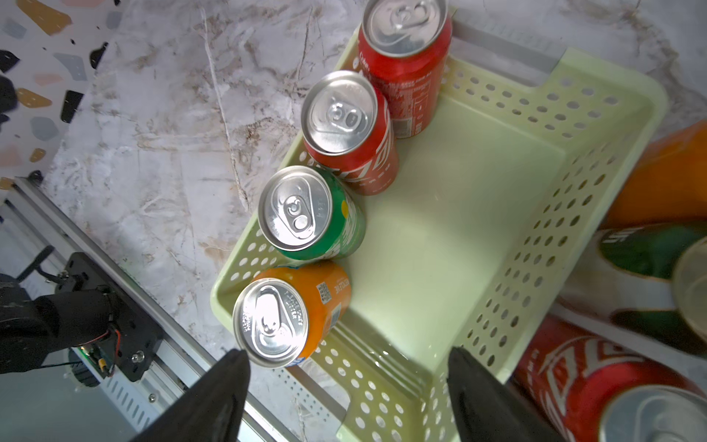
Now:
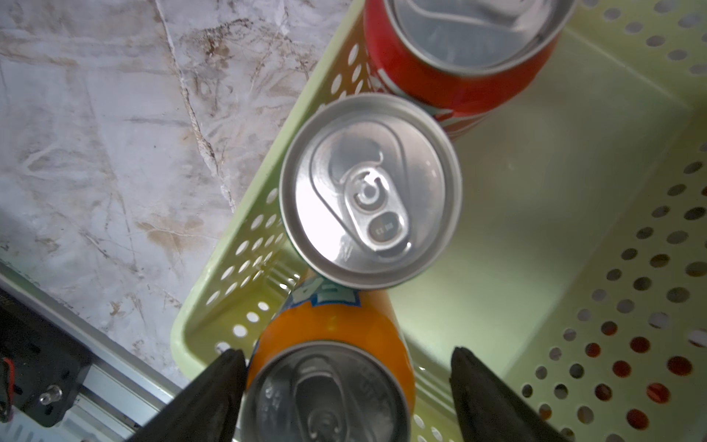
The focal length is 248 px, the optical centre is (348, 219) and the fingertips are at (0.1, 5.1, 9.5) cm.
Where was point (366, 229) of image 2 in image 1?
[293, 224]
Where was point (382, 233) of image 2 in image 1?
[300, 225]
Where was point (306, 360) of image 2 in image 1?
[267, 286]
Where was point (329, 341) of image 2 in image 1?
[274, 278]
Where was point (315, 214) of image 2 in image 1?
[275, 221]
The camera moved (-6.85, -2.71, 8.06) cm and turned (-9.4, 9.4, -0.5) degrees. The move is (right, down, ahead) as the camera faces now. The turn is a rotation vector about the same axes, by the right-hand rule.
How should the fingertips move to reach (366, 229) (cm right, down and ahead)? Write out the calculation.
In image 1: (293, 224)
Lens distortion: small
With the camera's turn undone = (293, 224) rotated by (9.4, -9.4, 0.5) degrees = (247, 181)
Parallax in x = 247 − 366 = -119 px
Pixels from centre = 247 − 348 = -101 px
Depth = (focal length × move right − pixels from centre × move ahead) / parallax = (248 × (-6.85) − (-101) × 8.06) / (-119) = (-1698.8 − (-814.06)) / (-119) = -884.74 / (-119) = 7.4 cm
Right of the camera = (x − centre x) × depth / focal length = (366 − 348) × 7.4 / 248 = 0.5 cm
Down from the camera = (y − centre y) × depth / focal length = (229 − 219) × 7.4 / 248 = 0.3 cm
Offset = (right, down, depth) − fingertips = (0.5, 0.3, 7.4) − (0.1, 5.1, 9.5) = (0.4, -4.8, -2.1) cm
Between the fingers? no
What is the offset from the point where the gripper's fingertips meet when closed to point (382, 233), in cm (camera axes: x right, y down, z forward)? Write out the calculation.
In image 1: (300, 225)
Lens distortion: small
With the camera's turn undone = (300, 225) rotated by (9.4, -9.4, 0.5) degrees = (255, 183)
Parallax in x = 255 − 382 = -127 px
Pixels from centre = 255 − 348 = -93 px
Depth = (focal length × move right − pixels from centre × move ahead) / parallax = (248 × (-6.85) − (-93) × 8.06) / (-127) = (-1698.8 − (-749.58)) / (-127) = -949.22 / (-127) = 7.5 cm
Right of the camera = (x − centre x) × depth / focal length = (382 − 348) × 7.5 / 248 = 1.0 cm
Down from the camera = (y − centre y) × depth / focal length = (233 − 219) × 7.5 / 248 = 0.4 cm
Offset = (right, down, depth) − fingertips = (1.0, 0.4, 7.5) − (0.1, 5.1, 9.5) = (0.9, -4.7, -2.0) cm
Between the fingers? no
